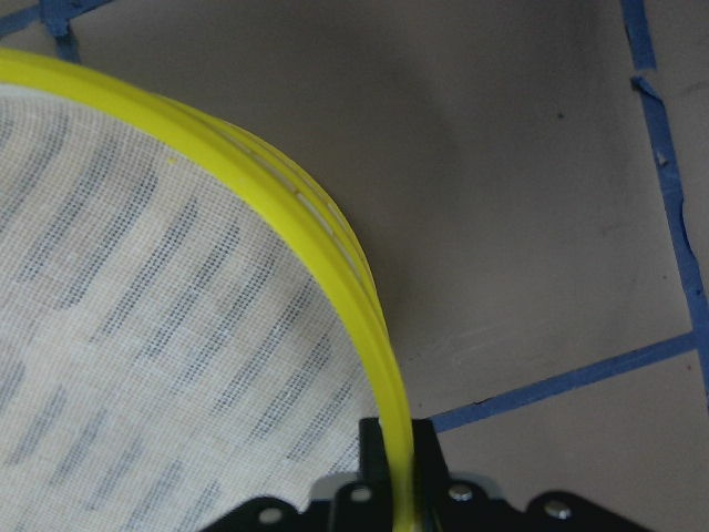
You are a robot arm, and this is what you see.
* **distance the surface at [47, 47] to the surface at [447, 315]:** 21.5 centimetres
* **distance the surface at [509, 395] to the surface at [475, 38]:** 17.0 centimetres
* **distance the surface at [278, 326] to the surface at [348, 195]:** 9.7 centimetres
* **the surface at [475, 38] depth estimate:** 22.5 centimetres
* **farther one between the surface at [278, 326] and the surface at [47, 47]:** the surface at [47, 47]
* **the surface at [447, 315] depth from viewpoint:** 24.8 centimetres
